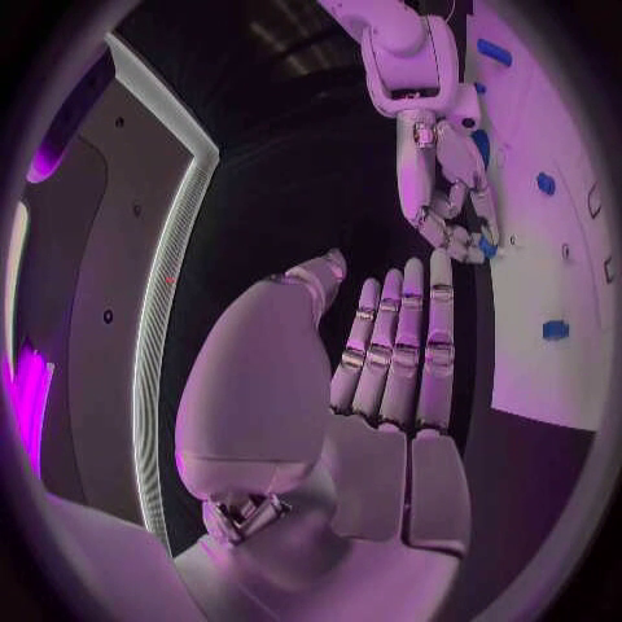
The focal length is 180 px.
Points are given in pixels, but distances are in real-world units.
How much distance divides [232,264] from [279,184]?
1.466ft

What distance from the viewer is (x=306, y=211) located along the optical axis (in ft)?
2.489

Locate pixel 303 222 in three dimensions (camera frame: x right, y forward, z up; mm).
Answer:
(-43, 754, 319)

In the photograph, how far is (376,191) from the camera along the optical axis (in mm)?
629

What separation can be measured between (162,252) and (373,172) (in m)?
1.671

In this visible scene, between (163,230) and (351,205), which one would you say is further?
(163,230)

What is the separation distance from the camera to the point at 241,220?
963mm

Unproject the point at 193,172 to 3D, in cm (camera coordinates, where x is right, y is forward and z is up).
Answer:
(-122.8, 134.0, 113.2)

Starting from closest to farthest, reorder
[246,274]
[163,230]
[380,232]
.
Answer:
[380,232], [246,274], [163,230]

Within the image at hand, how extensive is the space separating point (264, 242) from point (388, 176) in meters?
0.620

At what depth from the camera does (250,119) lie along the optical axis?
3.689 ft

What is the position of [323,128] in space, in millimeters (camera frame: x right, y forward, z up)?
(59, 836, 870)

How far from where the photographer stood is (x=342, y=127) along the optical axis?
0.777 metres

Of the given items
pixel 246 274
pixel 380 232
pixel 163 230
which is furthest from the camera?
pixel 163 230

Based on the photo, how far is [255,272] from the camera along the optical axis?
0.820 meters

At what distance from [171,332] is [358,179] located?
151.8cm

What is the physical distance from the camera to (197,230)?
117.2 centimetres

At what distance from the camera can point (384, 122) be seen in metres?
0.671

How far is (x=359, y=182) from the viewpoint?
2.195 feet

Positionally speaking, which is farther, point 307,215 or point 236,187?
point 236,187

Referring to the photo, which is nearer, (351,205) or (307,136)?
(351,205)

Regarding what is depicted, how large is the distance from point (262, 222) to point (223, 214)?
0.453m

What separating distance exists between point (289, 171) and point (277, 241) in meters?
0.375
